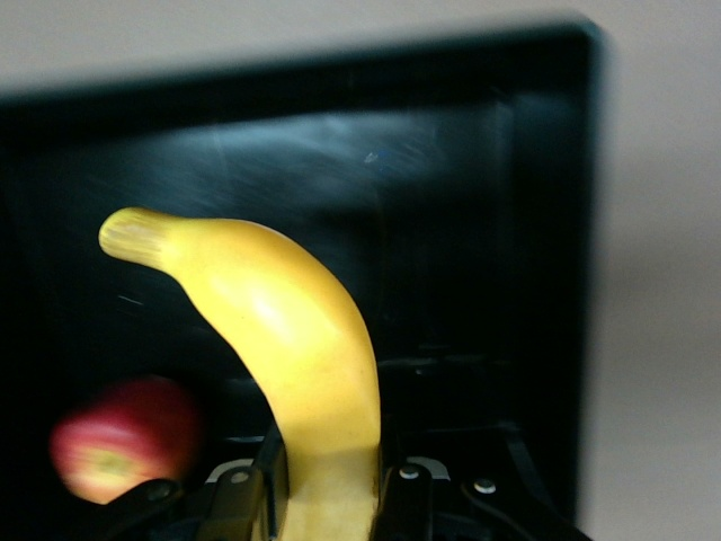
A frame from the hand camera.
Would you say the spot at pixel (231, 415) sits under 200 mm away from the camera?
no

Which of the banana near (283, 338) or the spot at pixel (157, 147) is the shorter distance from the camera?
The banana near (283, 338).

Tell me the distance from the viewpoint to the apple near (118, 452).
247 mm or so.

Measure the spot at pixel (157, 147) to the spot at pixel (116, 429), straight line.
Somewhere around 165 mm.

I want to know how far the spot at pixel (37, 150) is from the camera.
About 256 mm.

